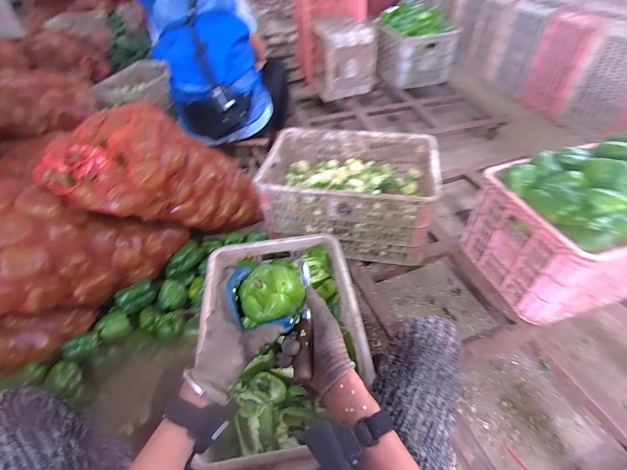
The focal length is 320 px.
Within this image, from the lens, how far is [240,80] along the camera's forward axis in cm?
121.1

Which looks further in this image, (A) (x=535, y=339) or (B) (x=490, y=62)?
(B) (x=490, y=62)

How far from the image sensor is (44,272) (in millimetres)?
789

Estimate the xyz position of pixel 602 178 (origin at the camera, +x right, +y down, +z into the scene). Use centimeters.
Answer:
(66.3, -12.9, 73.1)

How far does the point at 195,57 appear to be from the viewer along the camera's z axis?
115.8 centimetres

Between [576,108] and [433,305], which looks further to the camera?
[576,108]

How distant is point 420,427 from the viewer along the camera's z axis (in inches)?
16.37

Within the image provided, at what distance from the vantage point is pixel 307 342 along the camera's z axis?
427 millimetres

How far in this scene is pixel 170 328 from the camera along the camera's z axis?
0.924 metres

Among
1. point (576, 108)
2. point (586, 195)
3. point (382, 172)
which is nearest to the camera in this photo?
point (586, 195)

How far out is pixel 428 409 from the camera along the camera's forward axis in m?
0.425

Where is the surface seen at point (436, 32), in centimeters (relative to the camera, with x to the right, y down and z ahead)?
(68.5, -112.6, 176.8)

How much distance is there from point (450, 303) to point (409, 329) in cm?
61.1

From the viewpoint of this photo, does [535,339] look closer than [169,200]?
Yes

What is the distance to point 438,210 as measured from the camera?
1.345m

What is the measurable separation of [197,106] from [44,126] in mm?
989

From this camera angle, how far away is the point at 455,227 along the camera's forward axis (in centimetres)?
129.0

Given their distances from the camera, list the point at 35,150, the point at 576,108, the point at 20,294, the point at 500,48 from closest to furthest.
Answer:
the point at 20,294, the point at 35,150, the point at 576,108, the point at 500,48

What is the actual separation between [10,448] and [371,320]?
0.835m

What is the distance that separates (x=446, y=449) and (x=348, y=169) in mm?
826

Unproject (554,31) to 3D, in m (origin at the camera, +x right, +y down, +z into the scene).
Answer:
(1.268, -1.070, 1.677)

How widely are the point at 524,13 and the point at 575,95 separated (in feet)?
1.980

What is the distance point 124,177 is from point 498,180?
972mm
